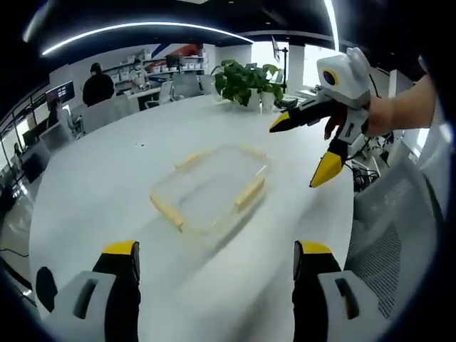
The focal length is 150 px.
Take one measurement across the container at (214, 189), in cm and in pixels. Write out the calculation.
Real span ≈ 13.0 cm
Edge pixels: (189, 159), (244, 217)
Apparent span = sqrt((244 - 189)^2 + (217 - 159)^2) = 80 px
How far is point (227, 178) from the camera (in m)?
0.308
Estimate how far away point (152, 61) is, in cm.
347.3
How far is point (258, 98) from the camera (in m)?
0.734
